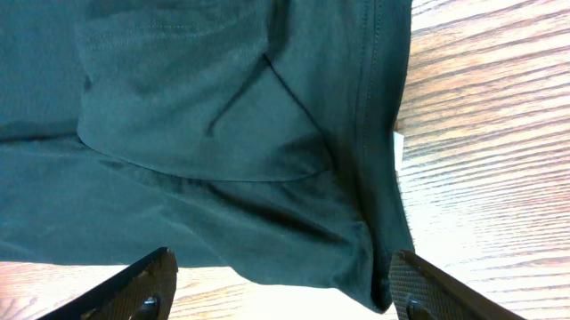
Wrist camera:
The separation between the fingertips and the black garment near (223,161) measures 5 in.
